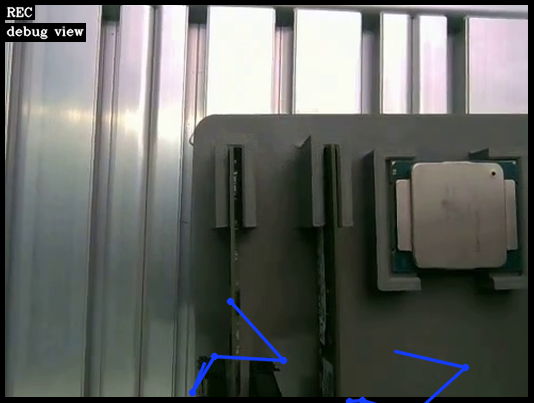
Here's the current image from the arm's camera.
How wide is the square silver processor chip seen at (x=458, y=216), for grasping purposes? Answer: 3.8 cm
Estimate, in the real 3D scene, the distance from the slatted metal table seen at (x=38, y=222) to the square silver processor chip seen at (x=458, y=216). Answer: 17.6 cm
